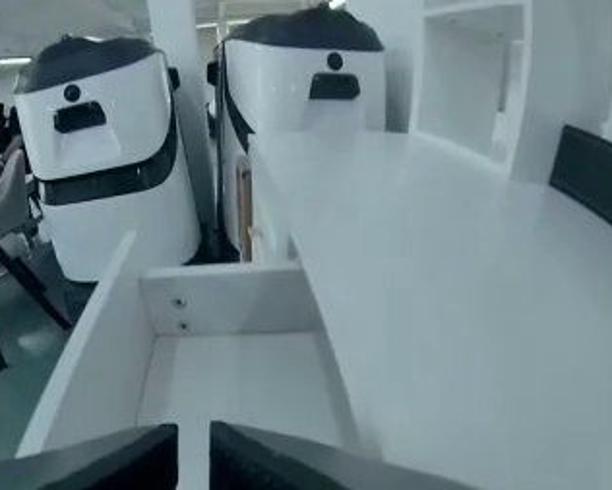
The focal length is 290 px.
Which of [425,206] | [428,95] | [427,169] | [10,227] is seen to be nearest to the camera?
[425,206]

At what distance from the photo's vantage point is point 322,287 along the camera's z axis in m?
0.187

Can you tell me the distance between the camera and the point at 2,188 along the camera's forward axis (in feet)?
2.353

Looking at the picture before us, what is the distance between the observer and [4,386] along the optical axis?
64.0 cm

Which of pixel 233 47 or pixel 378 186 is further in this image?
pixel 233 47

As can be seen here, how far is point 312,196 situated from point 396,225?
90mm

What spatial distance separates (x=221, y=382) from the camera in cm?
23.8

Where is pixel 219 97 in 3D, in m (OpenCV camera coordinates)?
(-0.296, -0.576, 1.051)

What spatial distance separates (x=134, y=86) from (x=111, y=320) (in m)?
0.844

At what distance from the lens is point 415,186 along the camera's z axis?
0.361 metres

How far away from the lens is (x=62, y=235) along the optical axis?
31.28 inches

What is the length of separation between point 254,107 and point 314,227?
30.05 inches

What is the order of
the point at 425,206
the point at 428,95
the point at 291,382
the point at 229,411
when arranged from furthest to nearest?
the point at 428,95, the point at 425,206, the point at 291,382, the point at 229,411

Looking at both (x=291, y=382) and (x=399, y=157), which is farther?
(x=399, y=157)

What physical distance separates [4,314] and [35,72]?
126.0cm

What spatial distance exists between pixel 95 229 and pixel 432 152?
957 millimetres

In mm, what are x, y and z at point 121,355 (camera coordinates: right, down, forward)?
(-134, 83, 176)

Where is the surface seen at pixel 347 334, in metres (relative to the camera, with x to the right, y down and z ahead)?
(0.023, 0.046, 0.155)

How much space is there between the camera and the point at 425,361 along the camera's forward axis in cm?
14.3

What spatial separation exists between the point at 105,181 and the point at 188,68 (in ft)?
2.640

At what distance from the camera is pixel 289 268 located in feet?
0.870

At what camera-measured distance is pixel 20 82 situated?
56.4 centimetres

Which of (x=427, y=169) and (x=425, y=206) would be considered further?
(x=427, y=169)
